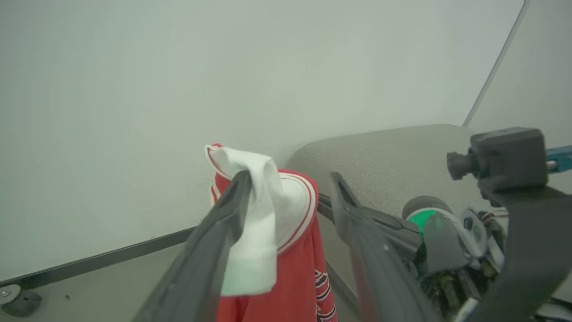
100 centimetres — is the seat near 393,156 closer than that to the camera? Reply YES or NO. YES
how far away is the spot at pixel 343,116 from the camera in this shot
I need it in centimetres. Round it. 80 centimetres
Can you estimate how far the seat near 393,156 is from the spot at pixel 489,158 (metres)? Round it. 0.55 metres
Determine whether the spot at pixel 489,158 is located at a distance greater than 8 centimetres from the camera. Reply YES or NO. YES
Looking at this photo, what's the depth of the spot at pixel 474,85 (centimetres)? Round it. 106 centimetres
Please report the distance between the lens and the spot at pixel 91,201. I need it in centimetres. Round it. 48 centimetres
